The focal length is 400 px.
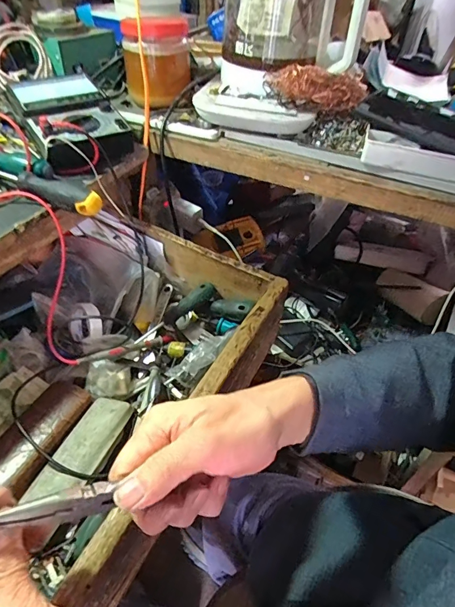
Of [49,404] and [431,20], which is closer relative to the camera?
[49,404]

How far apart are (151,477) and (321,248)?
730 millimetres

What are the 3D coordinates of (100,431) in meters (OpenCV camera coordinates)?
(-0.130, 0.131, 0.408)

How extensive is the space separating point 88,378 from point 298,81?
44.0 centimetres

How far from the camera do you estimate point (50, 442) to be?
41.1 centimetres

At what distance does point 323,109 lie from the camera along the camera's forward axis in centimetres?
52.1

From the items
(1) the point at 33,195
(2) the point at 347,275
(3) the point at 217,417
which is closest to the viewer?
(3) the point at 217,417

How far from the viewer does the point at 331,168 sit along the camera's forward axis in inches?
19.32

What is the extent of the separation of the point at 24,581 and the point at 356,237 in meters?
0.840

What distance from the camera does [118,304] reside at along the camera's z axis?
501 millimetres

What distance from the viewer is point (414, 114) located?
1.786 feet

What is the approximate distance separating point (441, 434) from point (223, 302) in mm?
290

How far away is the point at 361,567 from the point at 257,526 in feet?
0.503

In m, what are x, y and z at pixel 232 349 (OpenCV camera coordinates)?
(0.005, 0.047, 0.413)

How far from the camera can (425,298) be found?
71.9 cm

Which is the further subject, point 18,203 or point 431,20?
point 431,20

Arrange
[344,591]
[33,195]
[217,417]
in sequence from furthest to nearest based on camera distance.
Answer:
[33,195] > [344,591] > [217,417]

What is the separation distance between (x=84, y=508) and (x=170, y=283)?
1.188ft

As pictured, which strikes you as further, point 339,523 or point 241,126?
point 241,126

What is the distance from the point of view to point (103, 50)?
628mm

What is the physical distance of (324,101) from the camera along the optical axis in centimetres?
51.1

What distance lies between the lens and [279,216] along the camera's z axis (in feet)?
3.112

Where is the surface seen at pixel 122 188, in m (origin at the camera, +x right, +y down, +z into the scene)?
(-0.147, -0.160, 0.557)
